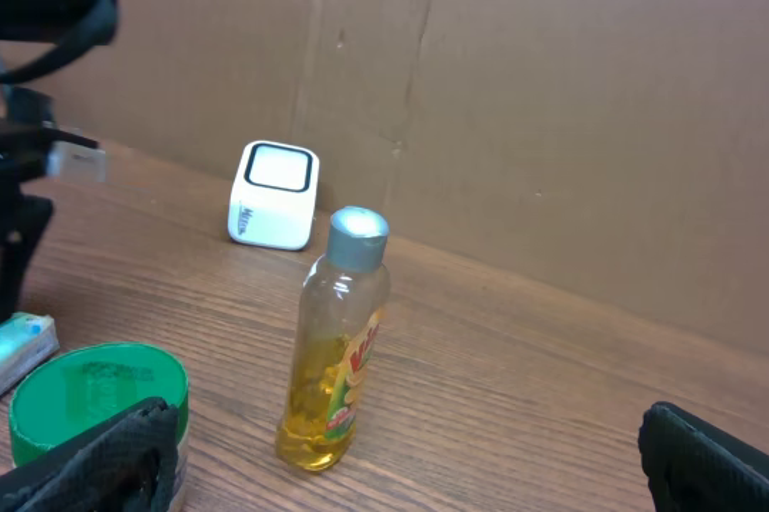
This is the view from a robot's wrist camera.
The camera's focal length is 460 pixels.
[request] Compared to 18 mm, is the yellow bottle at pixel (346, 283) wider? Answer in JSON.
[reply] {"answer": true}
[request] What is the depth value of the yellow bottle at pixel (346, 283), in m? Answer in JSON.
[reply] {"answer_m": 0.240}
